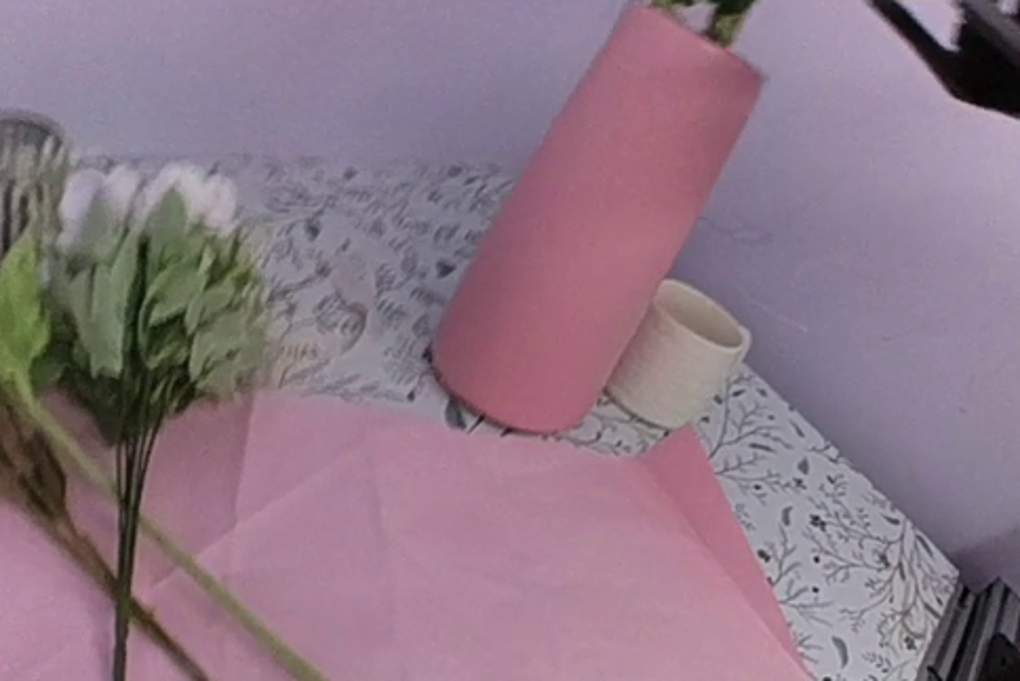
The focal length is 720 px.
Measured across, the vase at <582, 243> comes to 10.5 cm.
